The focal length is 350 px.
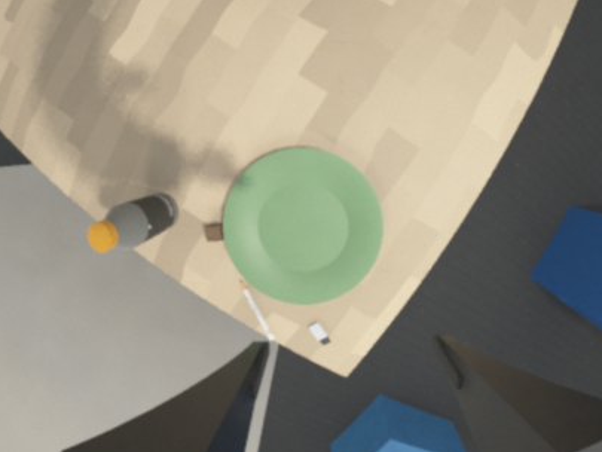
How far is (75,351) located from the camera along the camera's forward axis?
23.73 inches

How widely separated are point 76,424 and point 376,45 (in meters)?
0.771

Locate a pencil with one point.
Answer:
(257, 311)

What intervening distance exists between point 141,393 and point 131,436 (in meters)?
0.710

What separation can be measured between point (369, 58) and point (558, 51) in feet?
4.907

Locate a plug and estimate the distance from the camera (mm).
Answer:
(318, 333), 474 mm

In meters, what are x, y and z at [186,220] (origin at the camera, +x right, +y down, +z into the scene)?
(-0.155, -0.005, 0.457)

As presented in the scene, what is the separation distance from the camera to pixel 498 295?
1.450 meters

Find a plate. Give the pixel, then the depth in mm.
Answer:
(303, 226), 445 mm

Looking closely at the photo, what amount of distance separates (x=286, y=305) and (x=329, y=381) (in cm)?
129.1

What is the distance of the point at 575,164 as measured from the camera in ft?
4.243

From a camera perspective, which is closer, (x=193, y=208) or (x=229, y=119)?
(x=229, y=119)

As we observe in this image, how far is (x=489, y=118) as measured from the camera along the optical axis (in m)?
0.405

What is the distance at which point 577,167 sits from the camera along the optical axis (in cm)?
129.6

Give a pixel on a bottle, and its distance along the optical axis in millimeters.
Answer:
(134, 223), 342 millimeters

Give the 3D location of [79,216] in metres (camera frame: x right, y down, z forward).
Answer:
(-0.753, -0.013, 1.027)

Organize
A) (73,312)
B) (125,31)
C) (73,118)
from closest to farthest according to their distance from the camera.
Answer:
1. (125,31)
2. (73,118)
3. (73,312)

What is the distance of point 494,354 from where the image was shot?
1.522m

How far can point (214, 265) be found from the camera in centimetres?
46.8

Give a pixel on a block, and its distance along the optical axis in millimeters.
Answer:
(214,232), 437 millimeters

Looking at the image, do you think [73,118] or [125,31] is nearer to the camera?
[125,31]

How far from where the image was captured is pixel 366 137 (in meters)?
0.421
